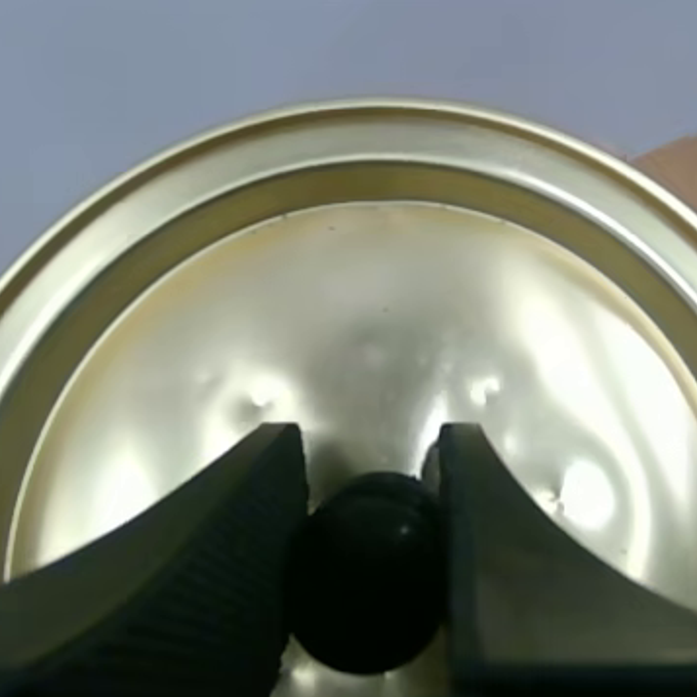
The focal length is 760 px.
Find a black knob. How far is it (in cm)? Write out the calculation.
Position in the image: (364, 582)
Endpoints: (365, 475), (365, 672)
Span in pixels = 672 - 475 = 197 px
Actual span ≈ 2.8 cm
Depth = focal length × actual span / span in pixels = 760 × 2.8 / 197 = 10.8 cm
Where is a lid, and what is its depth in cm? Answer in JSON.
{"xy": [371, 274], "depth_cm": 15.2}
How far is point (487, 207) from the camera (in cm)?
15.5
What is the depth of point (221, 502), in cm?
9.0
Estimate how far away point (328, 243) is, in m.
0.153
